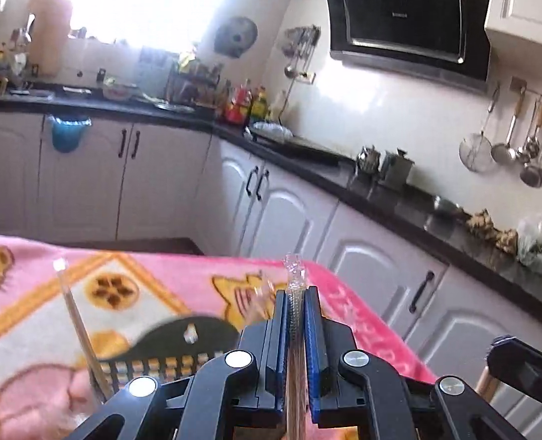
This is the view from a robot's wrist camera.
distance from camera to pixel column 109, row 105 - 119.4 centimetres.
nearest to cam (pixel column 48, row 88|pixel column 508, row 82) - Pixel column 508, row 82.
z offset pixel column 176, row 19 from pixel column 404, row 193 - 35.2 centimetres.
